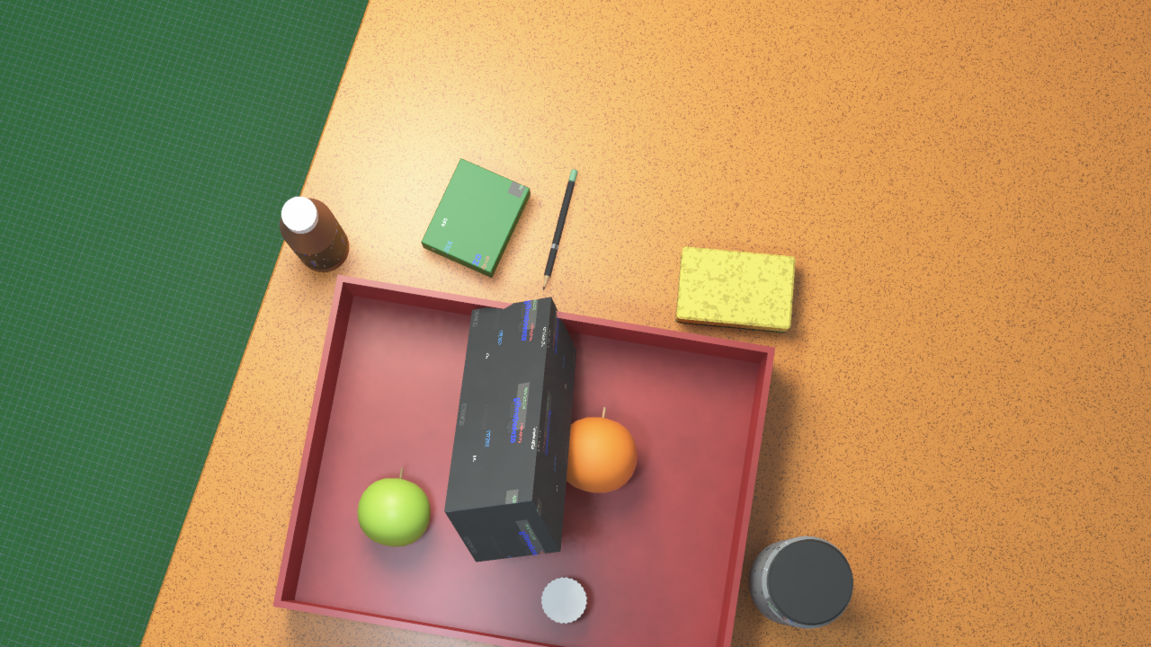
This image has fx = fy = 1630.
**Question:** Report the depth value at the pencil located at (559, 226).
**Answer:** Approximately 1.55 metres.

**Question:** I want to know how far the spot at (694, 385) is from the spot at (584, 361).
**Answer:** Best guess: 0.11 metres.

**Question:** What's the distance from my viewpoint to the sponge located at (736, 289)?
**Answer:** It's about 1.52 metres away.

**Question:** Need depth of the box located at (513, 432) from the camera.
**Answer:** Roughly 1.37 metres from the viewpoint.

